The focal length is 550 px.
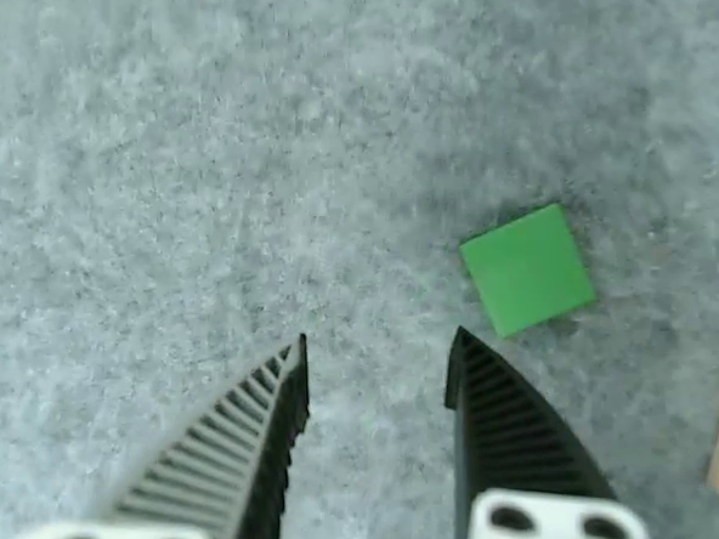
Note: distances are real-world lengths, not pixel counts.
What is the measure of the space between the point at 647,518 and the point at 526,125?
0.15 meters

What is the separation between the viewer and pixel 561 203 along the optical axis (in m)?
0.19

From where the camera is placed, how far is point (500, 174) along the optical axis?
0.19m

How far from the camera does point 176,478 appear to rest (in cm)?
8.4

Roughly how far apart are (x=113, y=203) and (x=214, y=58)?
63 mm

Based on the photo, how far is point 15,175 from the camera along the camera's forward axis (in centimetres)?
20.2

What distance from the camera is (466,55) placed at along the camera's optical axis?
0.19m

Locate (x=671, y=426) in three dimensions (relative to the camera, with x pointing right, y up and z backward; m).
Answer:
(0.112, -0.057, -0.196)

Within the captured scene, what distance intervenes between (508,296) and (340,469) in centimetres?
8.8

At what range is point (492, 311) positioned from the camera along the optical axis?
0.19m

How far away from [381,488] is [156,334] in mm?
101

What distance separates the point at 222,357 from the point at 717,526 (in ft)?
0.63

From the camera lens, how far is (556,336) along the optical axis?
7.70 inches

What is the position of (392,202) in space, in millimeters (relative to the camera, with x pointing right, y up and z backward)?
(12, 24, -195)

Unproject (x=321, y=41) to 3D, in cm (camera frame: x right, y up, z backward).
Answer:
(-1.3, 8.0, -19.3)

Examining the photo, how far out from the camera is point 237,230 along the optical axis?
0.20m

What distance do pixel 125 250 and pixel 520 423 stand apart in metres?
0.16

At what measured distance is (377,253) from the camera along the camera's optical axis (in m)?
0.20
